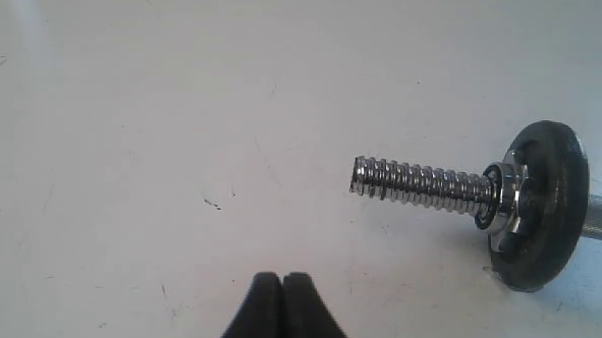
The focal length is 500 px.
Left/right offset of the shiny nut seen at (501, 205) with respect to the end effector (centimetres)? right 10.6 cm
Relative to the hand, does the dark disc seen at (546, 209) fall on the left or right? right
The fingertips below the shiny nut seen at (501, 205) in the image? yes
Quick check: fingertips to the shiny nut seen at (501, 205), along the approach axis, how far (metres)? 0.118 m
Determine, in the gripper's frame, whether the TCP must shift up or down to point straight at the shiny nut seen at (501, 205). down
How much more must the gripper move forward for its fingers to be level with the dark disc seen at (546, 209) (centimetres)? 10.2 cm
